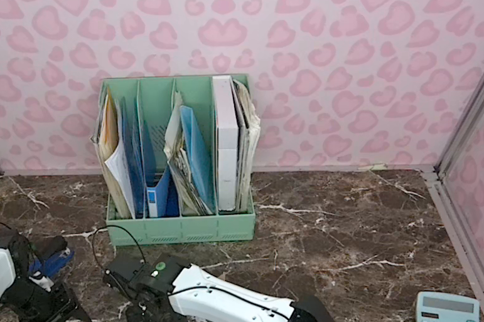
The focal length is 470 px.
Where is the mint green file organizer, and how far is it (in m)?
(178, 151), 0.956 m
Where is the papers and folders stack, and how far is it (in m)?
(188, 170), 0.970 m
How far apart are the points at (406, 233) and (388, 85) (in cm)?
34.8
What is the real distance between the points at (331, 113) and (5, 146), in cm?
82.6
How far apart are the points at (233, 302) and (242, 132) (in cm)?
43.2
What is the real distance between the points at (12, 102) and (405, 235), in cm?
97.8
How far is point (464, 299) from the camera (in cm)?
95.6
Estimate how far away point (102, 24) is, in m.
0.971
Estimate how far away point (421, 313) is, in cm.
94.5
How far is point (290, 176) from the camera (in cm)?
122.9
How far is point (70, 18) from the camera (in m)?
0.960
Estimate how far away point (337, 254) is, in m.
1.069
